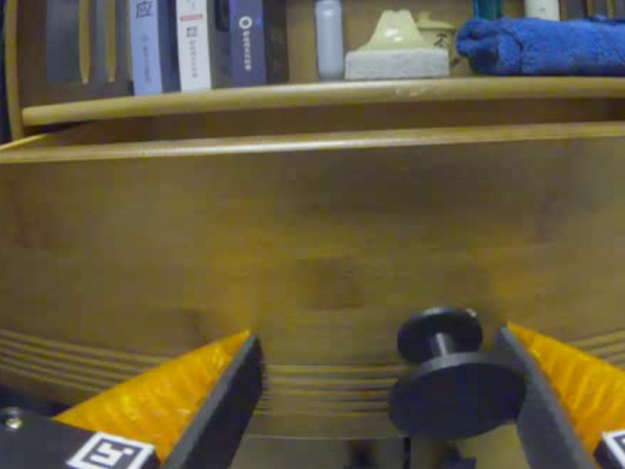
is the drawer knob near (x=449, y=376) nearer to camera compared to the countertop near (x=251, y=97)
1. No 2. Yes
2.
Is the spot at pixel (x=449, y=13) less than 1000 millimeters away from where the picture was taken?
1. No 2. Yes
2.
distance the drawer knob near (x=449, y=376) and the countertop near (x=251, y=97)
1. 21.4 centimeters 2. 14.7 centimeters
1.
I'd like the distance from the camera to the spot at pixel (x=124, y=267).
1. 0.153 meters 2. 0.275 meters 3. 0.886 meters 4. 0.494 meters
1.
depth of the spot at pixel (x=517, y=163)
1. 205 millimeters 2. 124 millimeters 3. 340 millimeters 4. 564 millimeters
2.
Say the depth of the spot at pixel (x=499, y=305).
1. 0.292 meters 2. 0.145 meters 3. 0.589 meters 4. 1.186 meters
2.
